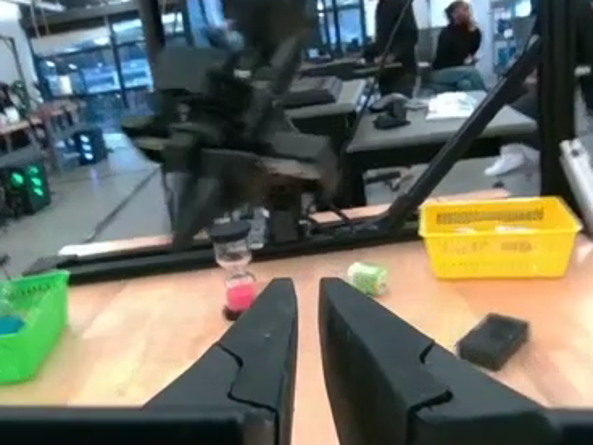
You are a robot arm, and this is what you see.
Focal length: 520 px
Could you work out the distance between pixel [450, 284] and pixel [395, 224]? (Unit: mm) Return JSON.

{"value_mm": 149}

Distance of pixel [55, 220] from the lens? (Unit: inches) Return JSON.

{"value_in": 147.7}

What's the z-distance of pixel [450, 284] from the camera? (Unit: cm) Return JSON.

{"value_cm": 57.9}

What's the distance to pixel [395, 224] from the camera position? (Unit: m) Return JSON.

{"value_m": 0.710}

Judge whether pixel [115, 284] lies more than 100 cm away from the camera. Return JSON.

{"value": false}

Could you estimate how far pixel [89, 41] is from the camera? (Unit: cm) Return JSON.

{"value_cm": 430.0}

